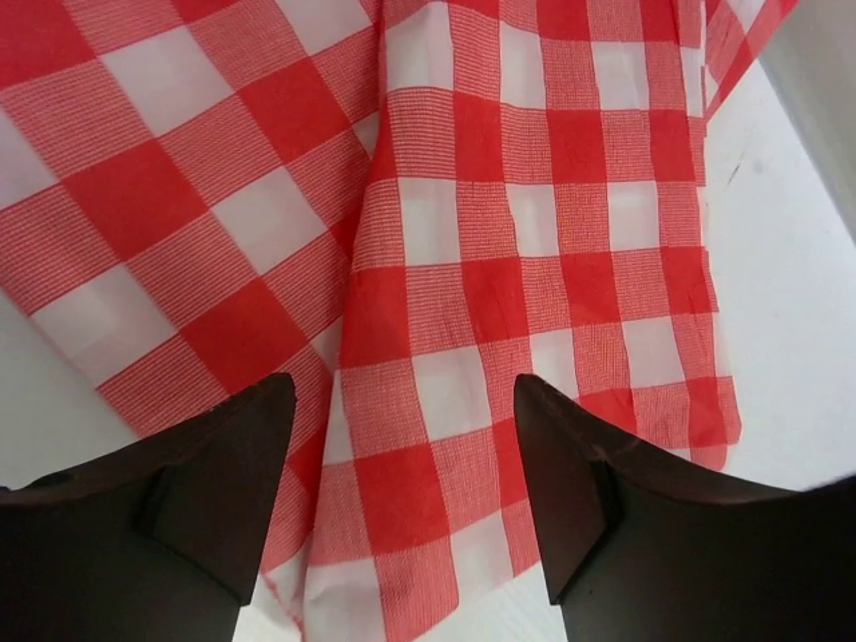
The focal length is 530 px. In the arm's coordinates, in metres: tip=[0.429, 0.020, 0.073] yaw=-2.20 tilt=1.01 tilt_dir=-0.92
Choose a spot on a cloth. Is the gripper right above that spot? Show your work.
Cloth: at (405, 203)
Spot straight below the gripper: (373, 380)
Error right in the image ≈ 0.011 m
Error up in the image ≈ 0.063 m
Image right, in the arm's axes = (cos(yaw), sin(yaw)) = (cos(-2.20), sin(-2.20)) = (-0.589, -0.808)
Image up, in the arm's axes = (-sin(yaw), cos(yaw)) = (0.808, -0.589)
Move = error right × image right + error up × image up = 0.011 × (-0.589, -0.808) + 0.063 × (0.808, -0.589) = (0.044, -0.046) m
Target = tip + move = (0.429, 0.020) + (0.044, -0.046) = (0.473, -0.026) m
Distance to move = √(0.044² + (-0.046)²) = 0.064 m
Lined up (within 0.02 m)? 0.064 ≥ 0.02, so no
